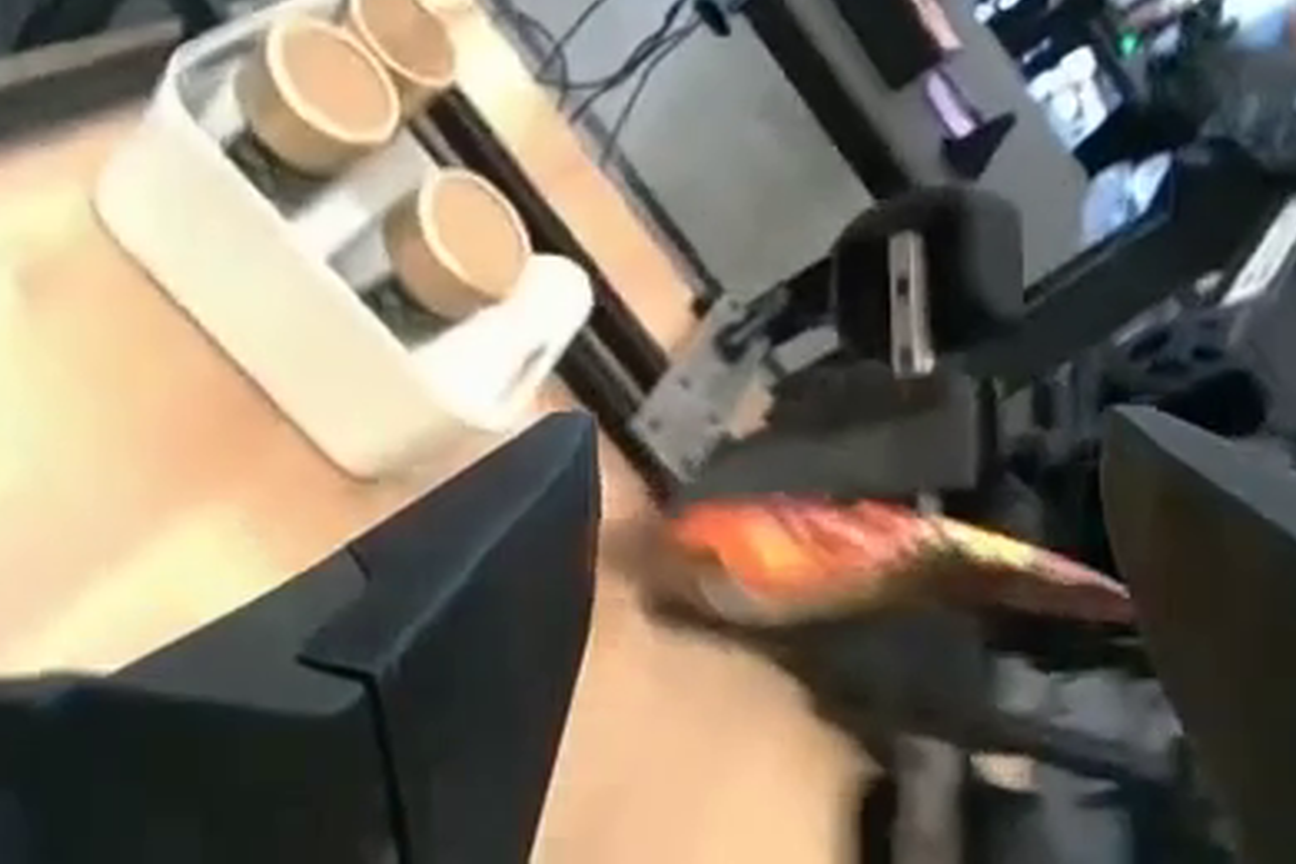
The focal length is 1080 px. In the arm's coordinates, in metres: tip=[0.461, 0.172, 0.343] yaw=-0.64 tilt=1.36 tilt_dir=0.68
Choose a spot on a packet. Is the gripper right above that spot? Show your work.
Packet: pixel (832, 549)
Going straight down, the gripper lands: below the picture
Gap right in the picture ≈ 0.066 m
Gap up in the picture ≈ 0.050 m
Picture right, in the arm's axes = (cos(yaw), sin(yaw)) = (cos(-0.64), sin(-0.64)) = (0.802, -0.597)
Picture up, in the arm's axes = (-sin(yaw), cos(yaw)) = (0.597, 0.802)
Move = gap right × picture right + gap up × picture up = 0.066 × (0.802, -0.597) + 0.050 × (0.597, 0.802) = (0.083, 0.001) m
Target = tip + move = (0.461, 0.172) + (0.083, 0.001) = (0.544, 0.173) m
Distance to move = √(0.083² + 0.001²) = 0.083 m
Lined up (within 0.02 m)? 0.083 ≥ 0.02, so no
